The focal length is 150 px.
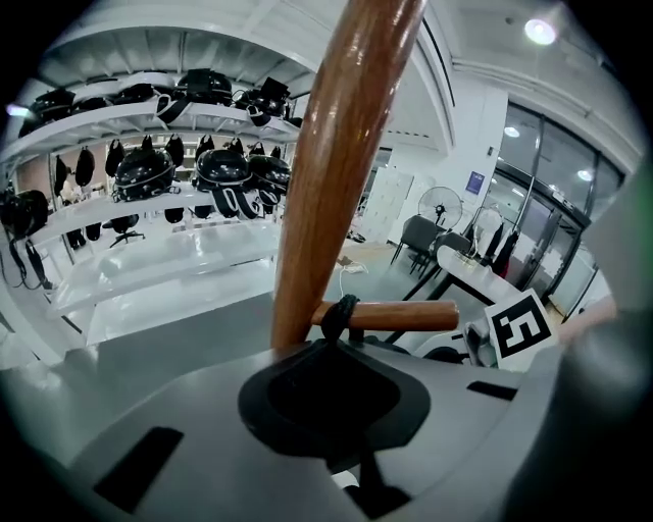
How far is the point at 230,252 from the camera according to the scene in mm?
924

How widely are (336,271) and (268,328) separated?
1017 mm

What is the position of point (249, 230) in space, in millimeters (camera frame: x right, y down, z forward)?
(-684, -287, 1268)

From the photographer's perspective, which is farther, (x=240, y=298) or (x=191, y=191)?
(x=240, y=298)

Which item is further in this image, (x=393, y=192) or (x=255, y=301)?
(x=393, y=192)

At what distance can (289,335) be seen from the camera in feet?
0.353

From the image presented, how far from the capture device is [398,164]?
3.330 m

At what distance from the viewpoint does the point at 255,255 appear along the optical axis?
0.984m

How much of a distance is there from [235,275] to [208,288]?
11.47 inches

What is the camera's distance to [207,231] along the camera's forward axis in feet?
3.566

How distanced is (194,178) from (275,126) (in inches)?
21.47

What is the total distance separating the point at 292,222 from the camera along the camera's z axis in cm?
6.2

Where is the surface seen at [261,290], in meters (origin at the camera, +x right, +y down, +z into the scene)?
(-0.586, 0.244, 1.320)

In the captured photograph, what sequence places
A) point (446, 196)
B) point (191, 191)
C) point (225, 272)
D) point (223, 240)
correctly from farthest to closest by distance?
point (446, 196)
point (225, 272)
point (223, 240)
point (191, 191)

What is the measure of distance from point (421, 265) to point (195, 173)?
9.639 ft

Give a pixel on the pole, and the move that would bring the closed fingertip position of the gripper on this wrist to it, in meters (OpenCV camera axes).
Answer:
(333,173), offset (-0.006, -0.084, -0.061)

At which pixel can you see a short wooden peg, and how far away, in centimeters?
[409, 315], 9.3 centimeters

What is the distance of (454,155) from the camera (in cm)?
244.2

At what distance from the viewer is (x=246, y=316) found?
3.177 feet
